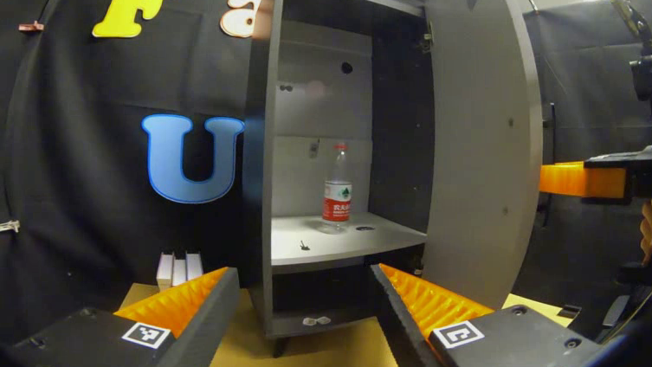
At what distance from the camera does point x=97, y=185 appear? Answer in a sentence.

The camera sees point x=97, y=185 at a depth of 63.2 cm.

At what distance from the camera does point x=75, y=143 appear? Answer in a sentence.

The camera sees point x=75, y=143 at a depth of 57.1 cm.

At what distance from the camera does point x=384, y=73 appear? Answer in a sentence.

The camera sees point x=384, y=73 at a depth of 72.9 cm.

